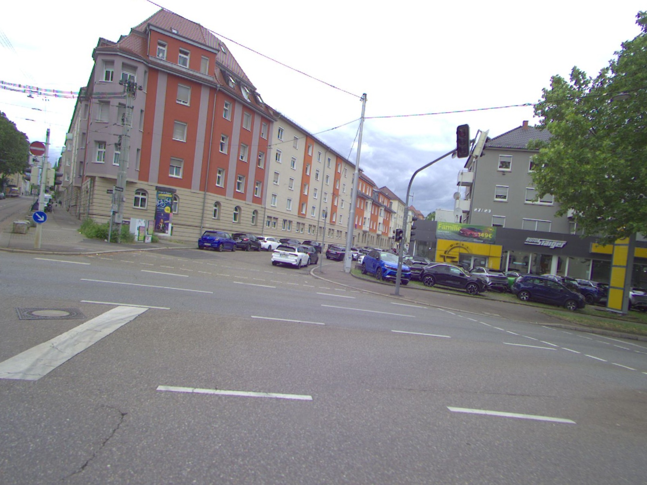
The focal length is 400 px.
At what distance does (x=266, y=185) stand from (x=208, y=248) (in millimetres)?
19442

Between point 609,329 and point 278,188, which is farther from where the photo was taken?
point 278,188

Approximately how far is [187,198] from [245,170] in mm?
8152

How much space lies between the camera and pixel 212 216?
40664 millimetres

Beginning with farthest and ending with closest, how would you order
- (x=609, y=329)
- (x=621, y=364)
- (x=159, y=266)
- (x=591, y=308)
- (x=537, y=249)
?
(x=537, y=249) > (x=591, y=308) > (x=609, y=329) > (x=159, y=266) > (x=621, y=364)

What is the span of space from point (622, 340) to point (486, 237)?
19072mm

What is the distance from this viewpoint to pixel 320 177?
204 ft

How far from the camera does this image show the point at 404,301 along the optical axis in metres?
17.0

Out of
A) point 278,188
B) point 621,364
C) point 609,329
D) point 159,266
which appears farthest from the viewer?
point 278,188

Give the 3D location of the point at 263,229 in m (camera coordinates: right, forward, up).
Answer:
(-7.24, 48.85, 1.55)

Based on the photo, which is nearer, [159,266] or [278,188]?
[159,266]

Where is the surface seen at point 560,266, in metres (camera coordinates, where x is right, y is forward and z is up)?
(24.25, 40.05, -2.40)

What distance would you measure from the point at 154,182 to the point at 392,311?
101ft

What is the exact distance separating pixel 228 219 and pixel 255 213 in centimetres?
548

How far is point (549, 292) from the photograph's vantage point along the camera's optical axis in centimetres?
2351

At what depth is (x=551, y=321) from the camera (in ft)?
56.5

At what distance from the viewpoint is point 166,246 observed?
87.4 ft

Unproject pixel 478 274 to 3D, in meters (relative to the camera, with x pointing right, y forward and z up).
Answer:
(10.72, 27.27, -2.14)

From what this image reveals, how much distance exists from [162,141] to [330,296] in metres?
29.0

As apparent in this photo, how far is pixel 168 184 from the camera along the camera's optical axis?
3766 centimetres

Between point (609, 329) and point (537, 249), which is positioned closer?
point (609, 329)

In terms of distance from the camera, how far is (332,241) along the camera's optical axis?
6897 centimetres

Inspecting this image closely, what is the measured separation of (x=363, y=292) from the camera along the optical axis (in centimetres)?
1795
